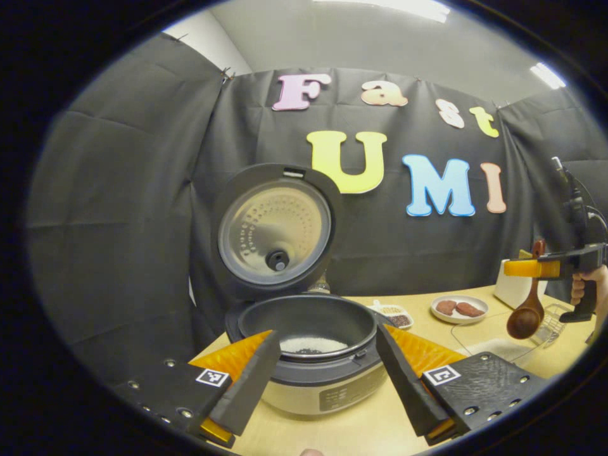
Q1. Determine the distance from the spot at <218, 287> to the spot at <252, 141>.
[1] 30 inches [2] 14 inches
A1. 1

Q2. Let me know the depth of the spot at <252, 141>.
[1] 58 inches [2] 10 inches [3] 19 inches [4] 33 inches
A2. 4

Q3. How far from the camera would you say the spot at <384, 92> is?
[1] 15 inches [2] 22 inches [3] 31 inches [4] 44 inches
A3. 3

